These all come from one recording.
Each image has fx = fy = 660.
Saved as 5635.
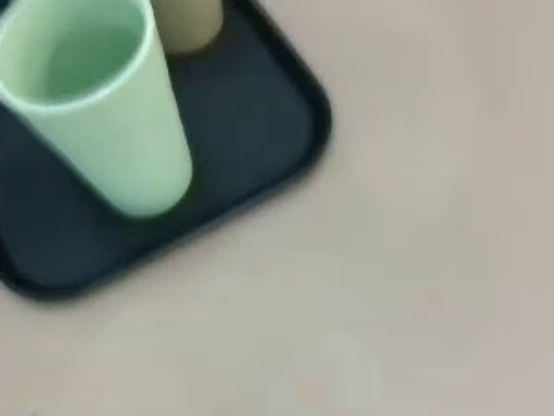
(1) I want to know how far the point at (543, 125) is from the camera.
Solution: 17.8 inches
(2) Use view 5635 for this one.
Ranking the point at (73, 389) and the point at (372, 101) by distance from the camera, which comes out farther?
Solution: the point at (372, 101)
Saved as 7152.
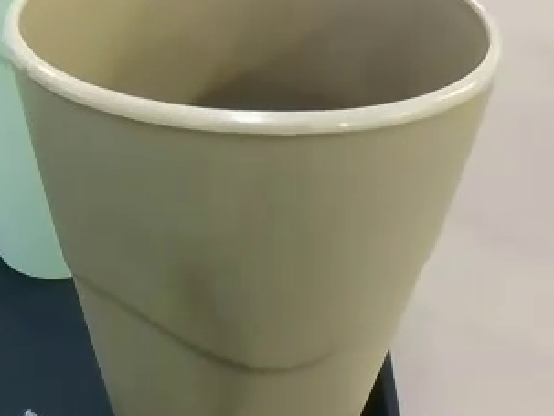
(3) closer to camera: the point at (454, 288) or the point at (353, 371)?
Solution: the point at (353, 371)
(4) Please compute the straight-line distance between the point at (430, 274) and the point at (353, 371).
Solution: 6.8 inches
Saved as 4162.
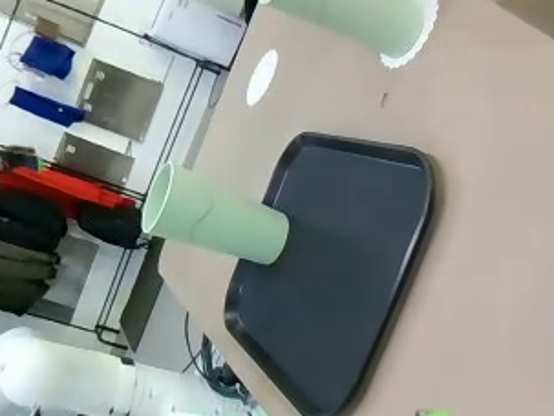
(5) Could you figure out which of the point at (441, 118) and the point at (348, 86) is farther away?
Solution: the point at (348, 86)
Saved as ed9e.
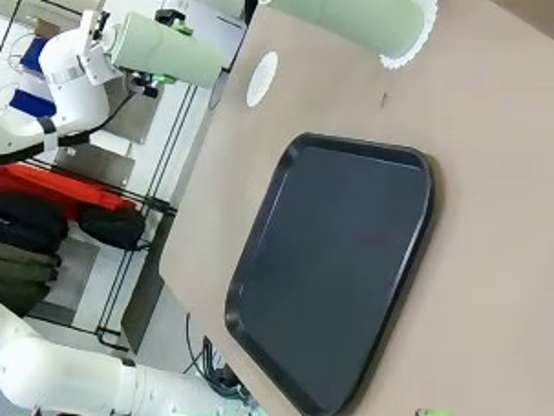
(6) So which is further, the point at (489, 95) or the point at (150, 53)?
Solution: the point at (150, 53)
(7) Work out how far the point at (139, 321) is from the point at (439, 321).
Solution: 162.1 inches
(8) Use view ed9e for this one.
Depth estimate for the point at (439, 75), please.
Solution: 24.3 inches
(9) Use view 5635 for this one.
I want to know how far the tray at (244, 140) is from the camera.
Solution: 18.1 inches
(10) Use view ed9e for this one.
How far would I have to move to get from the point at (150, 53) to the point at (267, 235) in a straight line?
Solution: 13.9 inches
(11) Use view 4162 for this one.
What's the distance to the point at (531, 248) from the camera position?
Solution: 17.4 inches
